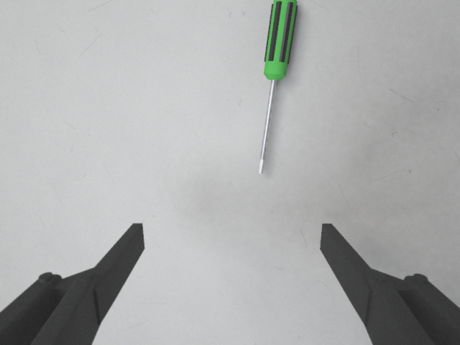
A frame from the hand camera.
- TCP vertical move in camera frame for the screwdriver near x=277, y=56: Up
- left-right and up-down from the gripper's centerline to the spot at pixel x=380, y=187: Right: 9.3 cm, up: 2.2 cm
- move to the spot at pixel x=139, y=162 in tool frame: Left: 7.5 cm, up: 2.5 cm, forward: 7.6 cm
